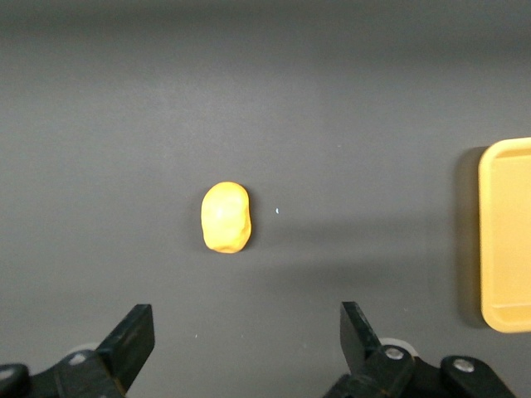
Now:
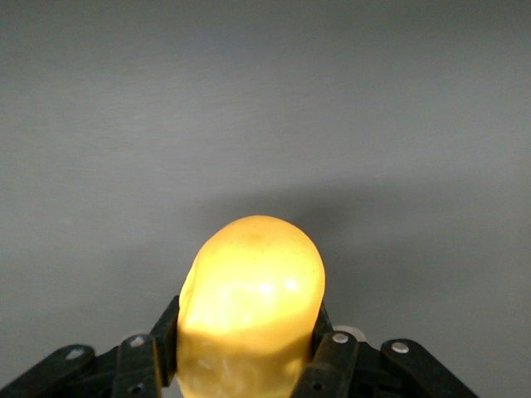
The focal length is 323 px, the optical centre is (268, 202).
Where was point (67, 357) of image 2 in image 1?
on the gripper
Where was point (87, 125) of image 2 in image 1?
[185, 107]
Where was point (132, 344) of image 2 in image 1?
on the gripper
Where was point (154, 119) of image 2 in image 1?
[220, 106]
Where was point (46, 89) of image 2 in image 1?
[166, 87]
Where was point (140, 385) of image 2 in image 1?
on the gripper
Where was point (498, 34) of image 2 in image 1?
[416, 70]
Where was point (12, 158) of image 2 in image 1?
[145, 121]
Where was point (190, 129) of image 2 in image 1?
[238, 113]
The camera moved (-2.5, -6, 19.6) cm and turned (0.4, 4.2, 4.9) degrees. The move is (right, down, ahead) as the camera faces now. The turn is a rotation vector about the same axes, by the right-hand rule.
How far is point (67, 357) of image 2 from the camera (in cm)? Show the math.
In image 1: it moves with the camera, so can't triangulate
Depth by eye ~ 10.2 cm
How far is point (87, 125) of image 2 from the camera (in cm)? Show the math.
In image 1: (185, 107)
Lens distortion: small
Corrected for the turn = (185, 107) rotated by (-0.4, -4.2, -4.9) degrees = (151, 116)
Disparity in x = 151 - 87 = 64 px
Pixels from centre = 151 - 268 = -117 px
Depth = (focal length * move right - pixels from centre * move ahead) / disparity = (323 * (-2.5) - (-117) * 19.6) / 64 = (-807.5 - (-2293.2)) / 64 = 1485.7 / 64 = 23.2 cm
